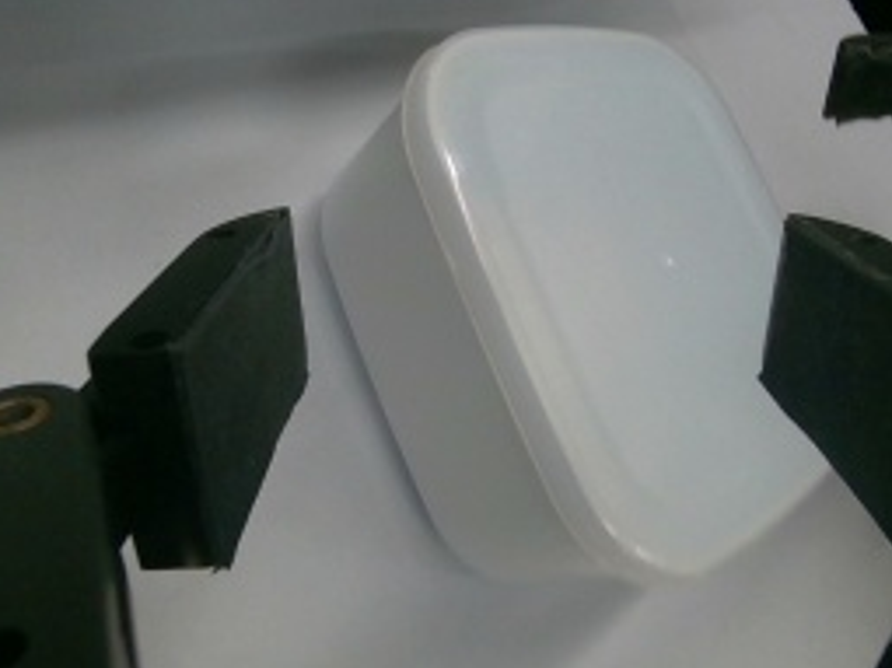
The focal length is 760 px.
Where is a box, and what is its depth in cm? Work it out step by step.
Position in the image: (582, 285)
Opposite edges: (476, 34), (680, 578)
Apparent span = √((680 − 476)² + (578 − 34)²) = 581 px
Physical span ≈ 11.8 cm
Distance from the camera = focal length × physical span / apparent span = 760 × 11.8 / 581 = 15.4 cm
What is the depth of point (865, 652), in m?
0.277
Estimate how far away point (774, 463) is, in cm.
17.5
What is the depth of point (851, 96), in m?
0.225
